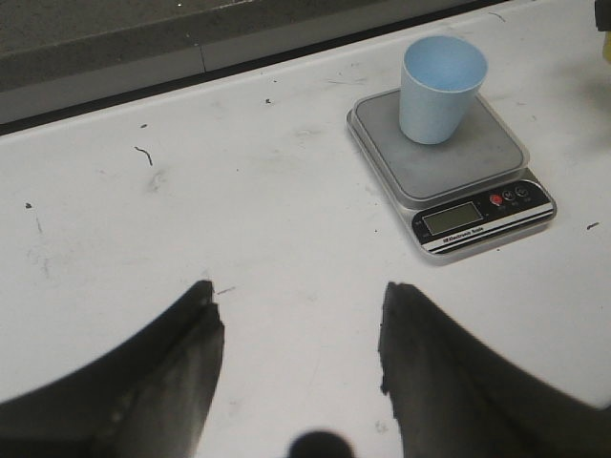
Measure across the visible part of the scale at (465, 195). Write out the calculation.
Actual size: about 14.5 cm
Edges: (390, 199), (509, 131)
Size in pixels = sqrt((509 - 390)^2 + (199 - 131)^2) = 137 px
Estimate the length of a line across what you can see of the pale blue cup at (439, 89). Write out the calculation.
Actual size: about 7.0 cm
Edges: (402, 70), (469, 106)
Size in pixels = sqrt((469 - 402)^2 + (106 - 70)^2) = 76 px
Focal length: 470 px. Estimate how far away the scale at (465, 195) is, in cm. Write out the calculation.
Depth = focal length * actual size / size in pixels = 470 * 14.5 / 137 = 49.7 cm
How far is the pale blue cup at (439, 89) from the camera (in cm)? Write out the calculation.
Depth = focal length * actual size / size in pixels = 470 * 7.0 / 76 = 43.3 cm
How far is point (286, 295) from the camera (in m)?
0.426
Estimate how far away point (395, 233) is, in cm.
46.1
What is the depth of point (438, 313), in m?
0.101
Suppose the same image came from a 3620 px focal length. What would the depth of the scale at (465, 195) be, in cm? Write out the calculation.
Depth = focal length * actual size / size in pixels = 3620 * 14.5 / 137 = 383.1 cm
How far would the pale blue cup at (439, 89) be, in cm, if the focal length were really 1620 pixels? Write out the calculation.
Depth = focal length * actual size / size in pixels = 1620 * 7.0 / 76 = 149.2 cm
